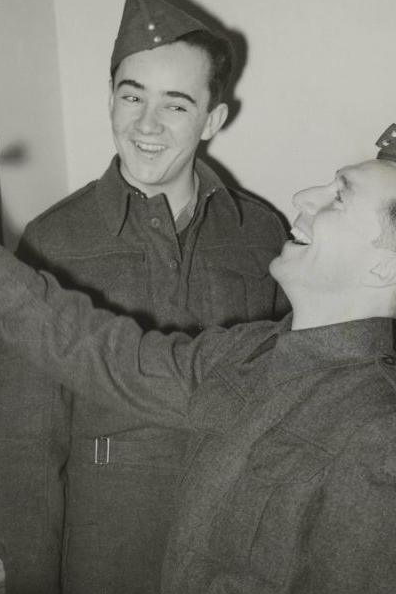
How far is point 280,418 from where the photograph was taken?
1023 mm

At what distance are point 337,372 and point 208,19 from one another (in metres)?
0.74

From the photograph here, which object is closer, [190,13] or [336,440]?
[336,440]

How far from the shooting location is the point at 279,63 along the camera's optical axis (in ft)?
4.90

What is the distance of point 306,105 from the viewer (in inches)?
58.8

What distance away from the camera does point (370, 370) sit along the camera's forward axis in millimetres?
1019

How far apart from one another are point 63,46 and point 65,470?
0.72 metres

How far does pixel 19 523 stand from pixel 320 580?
1.84 ft

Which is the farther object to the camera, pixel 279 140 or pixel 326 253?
pixel 279 140

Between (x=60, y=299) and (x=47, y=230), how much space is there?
30 cm

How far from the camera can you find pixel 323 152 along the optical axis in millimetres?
1499

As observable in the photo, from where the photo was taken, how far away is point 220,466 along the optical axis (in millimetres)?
1038

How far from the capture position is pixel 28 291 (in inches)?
41.5

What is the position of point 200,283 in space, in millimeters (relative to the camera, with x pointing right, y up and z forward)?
(4, 21, 1365)

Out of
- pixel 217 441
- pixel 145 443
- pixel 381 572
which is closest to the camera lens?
pixel 381 572

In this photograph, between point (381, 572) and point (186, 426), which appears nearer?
point (381, 572)

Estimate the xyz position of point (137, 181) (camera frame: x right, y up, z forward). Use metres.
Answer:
(-0.10, 0.18, 1.36)

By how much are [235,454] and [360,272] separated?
0.86ft

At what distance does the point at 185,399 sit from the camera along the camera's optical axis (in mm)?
1145

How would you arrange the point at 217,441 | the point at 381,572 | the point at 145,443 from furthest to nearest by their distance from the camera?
the point at 145,443
the point at 217,441
the point at 381,572

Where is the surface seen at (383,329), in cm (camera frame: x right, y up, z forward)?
(22, -4, 104)

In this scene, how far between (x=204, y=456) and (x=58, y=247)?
1.54ft

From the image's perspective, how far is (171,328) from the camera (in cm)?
134
